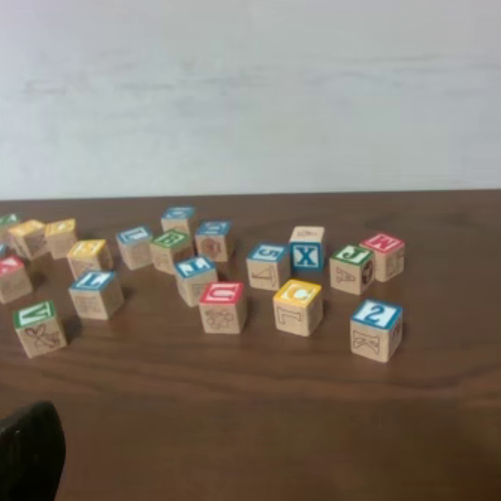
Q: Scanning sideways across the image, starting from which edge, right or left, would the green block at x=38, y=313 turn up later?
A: Right
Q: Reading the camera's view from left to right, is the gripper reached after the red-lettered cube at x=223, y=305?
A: Yes
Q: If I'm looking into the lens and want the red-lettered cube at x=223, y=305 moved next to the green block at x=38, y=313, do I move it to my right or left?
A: Right
